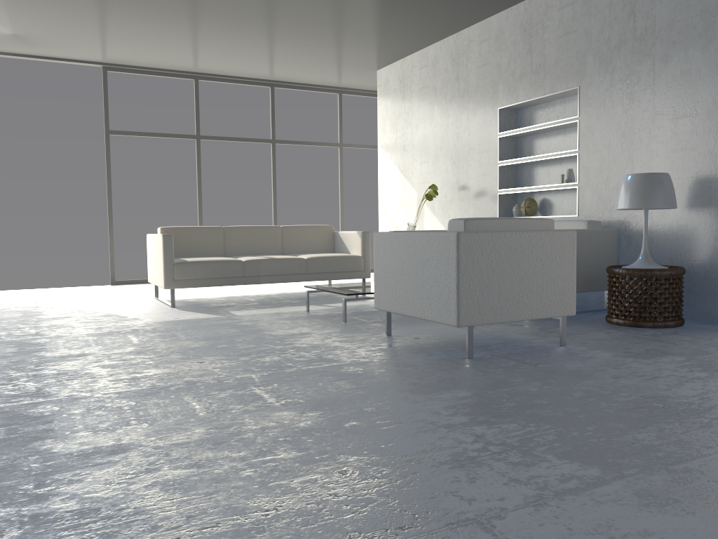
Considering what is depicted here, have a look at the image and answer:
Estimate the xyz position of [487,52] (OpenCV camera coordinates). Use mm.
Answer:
(1169, -1965, 5649)

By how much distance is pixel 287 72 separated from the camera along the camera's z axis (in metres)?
7.49

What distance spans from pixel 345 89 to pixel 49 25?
3.75 meters

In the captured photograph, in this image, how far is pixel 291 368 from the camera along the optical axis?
9.07 feet

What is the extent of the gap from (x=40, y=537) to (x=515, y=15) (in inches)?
207

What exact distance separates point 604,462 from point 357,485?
66cm

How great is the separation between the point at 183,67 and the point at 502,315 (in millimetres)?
5645

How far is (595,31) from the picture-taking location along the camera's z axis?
4568mm

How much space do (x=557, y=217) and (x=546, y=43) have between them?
1404 mm

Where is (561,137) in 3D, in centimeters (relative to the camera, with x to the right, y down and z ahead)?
(169, -110, 518)

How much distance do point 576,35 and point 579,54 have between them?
0.15 m

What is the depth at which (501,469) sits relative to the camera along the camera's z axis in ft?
5.18

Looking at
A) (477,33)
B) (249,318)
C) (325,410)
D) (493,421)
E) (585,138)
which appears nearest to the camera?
(493,421)

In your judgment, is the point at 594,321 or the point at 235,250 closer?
the point at 594,321

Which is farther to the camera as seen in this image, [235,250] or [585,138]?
[235,250]

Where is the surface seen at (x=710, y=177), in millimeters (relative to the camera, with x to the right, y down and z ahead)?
(2172, -570, 3841)

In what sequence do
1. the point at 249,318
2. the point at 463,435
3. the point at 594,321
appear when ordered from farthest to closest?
the point at 249,318
the point at 594,321
the point at 463,435

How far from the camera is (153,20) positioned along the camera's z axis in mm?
5580

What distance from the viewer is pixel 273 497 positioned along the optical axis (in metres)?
1.43

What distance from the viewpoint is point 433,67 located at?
21.0 feet

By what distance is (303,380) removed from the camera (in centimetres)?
254

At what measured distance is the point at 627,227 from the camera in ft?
14.4
